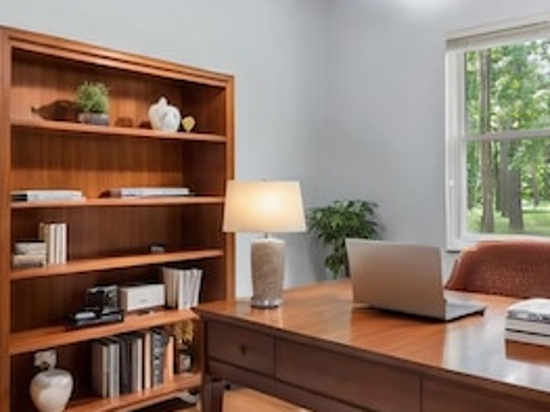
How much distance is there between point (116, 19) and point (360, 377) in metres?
2.64

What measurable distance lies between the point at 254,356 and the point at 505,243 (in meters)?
1.22

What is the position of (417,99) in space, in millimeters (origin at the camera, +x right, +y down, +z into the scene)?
(1013, -752, 4064)

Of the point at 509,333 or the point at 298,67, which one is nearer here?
the point at 509,333

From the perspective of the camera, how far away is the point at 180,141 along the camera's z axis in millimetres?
3589

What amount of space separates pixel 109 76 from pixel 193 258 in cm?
109

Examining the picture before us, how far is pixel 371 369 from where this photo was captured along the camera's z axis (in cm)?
150

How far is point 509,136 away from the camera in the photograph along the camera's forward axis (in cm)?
371

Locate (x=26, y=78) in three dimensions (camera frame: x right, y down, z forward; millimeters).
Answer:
(-1188, -622, 2987)

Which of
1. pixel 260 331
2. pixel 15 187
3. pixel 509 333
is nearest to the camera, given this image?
pixel 509 333

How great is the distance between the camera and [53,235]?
2.86m

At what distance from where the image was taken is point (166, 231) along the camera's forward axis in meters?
3.56

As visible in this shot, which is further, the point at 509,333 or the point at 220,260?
the point at 220,260

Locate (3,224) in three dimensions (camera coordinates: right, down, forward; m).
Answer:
(-1.10, 0.07, 2.56)

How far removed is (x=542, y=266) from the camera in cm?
225

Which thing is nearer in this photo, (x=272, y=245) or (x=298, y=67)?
(x=272, y=245)

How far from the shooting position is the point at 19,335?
2.81 meters

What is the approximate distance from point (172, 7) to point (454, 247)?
2.39 meters

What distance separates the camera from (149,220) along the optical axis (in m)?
3.47

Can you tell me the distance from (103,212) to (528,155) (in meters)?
2.59

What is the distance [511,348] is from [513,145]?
2593 mm

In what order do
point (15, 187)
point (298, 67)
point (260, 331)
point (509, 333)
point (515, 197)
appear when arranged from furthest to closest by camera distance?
1. point (298, 67)
2. point (515, 197)
3. point (15, 187)
4. point (260, 331)
5. point (509, 333)

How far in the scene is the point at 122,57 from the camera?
2923 millimetres
